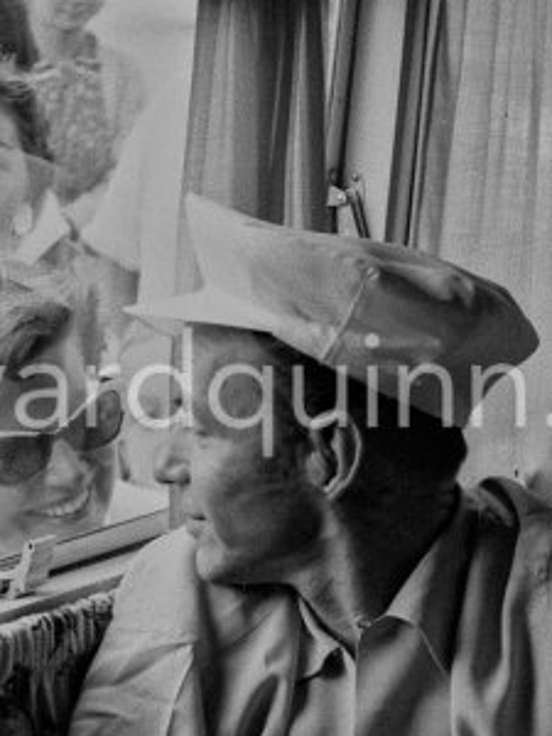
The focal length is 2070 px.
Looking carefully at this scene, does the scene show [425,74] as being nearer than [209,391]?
No

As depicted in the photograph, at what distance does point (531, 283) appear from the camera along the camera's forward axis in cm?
267

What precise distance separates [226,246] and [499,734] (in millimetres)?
464

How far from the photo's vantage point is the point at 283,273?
165cm

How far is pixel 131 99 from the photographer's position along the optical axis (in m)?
2.17

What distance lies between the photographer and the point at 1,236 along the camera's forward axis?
6.74 ft

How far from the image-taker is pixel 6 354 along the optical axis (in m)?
2.10

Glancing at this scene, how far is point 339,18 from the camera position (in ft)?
8.14

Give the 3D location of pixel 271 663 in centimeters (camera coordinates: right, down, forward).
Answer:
(0, 26, 180)

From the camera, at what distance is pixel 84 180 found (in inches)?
84.3

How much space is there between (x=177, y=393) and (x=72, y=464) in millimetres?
138

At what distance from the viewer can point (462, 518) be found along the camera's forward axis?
5.85 feet

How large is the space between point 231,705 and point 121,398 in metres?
0.53

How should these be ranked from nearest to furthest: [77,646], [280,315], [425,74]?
[280,315], [77,646], [425,74]

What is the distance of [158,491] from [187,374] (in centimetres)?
63

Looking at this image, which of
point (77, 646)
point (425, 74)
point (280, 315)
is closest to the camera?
point (280, 315)

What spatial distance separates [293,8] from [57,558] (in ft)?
2.03

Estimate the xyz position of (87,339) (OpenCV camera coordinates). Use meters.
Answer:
(-0.20, -0.03, 2.19)

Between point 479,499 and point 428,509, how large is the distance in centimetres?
9

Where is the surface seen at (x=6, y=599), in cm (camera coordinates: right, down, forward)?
(-27, 23, 205)

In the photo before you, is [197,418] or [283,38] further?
[283,38]

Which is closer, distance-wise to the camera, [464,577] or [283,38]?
[464,577]

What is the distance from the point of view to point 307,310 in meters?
1.64
